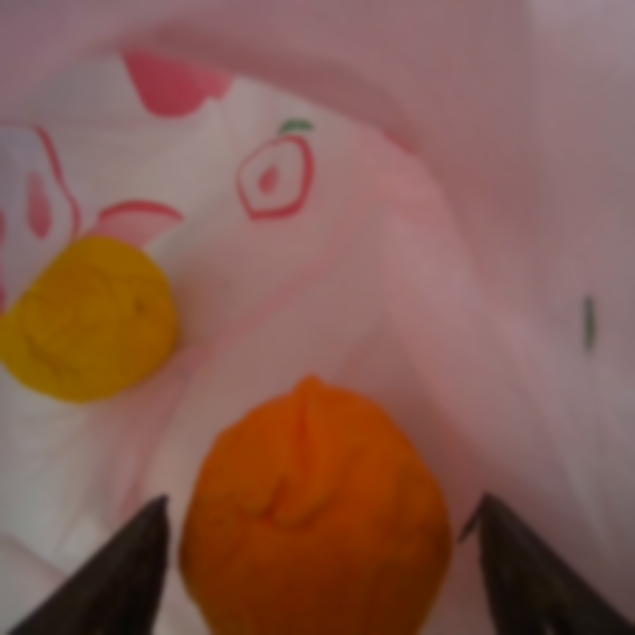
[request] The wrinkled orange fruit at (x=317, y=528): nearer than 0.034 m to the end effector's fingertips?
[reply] yes
